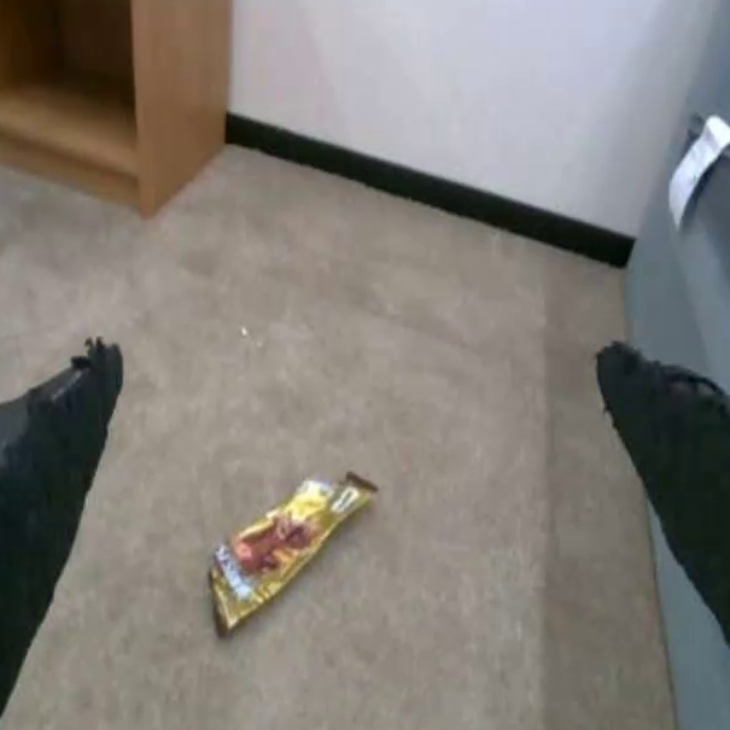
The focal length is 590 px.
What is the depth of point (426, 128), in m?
1.127
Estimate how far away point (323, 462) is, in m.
0.699
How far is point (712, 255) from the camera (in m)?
0.609
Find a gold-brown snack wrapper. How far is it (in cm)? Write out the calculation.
Position in the image: (285, 547)
Edge pixels: (213, 602), (354, 474)
Apparent size = sqrt((354 - 213)^2 + (602 - 474)^2) = 190 px
Physical size ≈ 19.2 cm
Distance = focal length * physical size / apparent size = 590 * 19.2 / 190 = 59.6 cm
